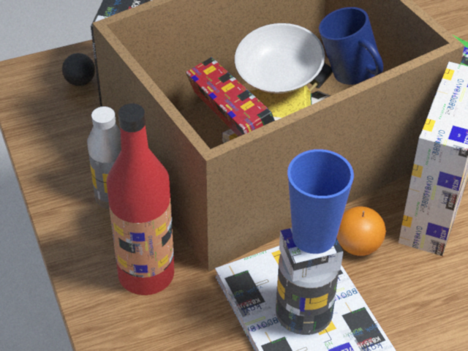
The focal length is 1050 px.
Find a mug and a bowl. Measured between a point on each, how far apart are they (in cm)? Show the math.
Mug: at (352, 50), depth ≈ 141.2 cm
Bowl: at (279, 58), depth ≈ 148.8 cm
Gap across the image ≈ 9.5 cm
Depth gap = 148.8 − 141.2 = 7.6 cm
Distance = √(gap across the image² + depth gap²) = √(9.5² + 7.6²) = 12.2 cm
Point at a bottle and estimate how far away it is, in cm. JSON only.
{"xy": [103, 151], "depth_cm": 140.2}
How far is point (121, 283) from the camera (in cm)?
139.9
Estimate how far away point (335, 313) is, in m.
1.35
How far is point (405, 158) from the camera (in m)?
1.50
